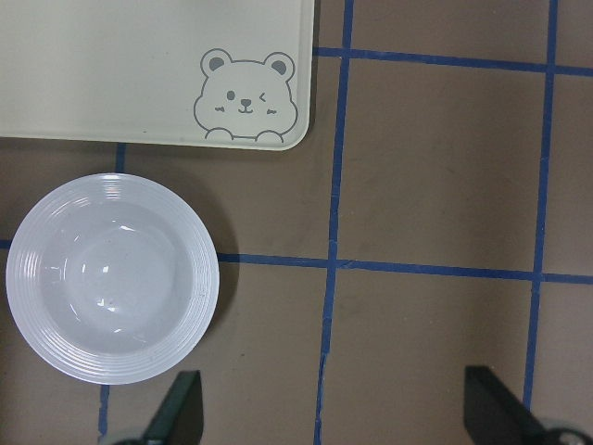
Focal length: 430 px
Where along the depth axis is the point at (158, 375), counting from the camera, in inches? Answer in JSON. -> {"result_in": 19.1}
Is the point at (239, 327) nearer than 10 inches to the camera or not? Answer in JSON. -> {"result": false}
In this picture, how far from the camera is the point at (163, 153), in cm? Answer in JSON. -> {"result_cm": 48.0}
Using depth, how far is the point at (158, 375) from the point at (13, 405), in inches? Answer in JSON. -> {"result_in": 6.6}
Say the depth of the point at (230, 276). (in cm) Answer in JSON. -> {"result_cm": 48.4}
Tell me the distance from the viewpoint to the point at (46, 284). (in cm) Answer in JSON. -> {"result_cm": 46.0}
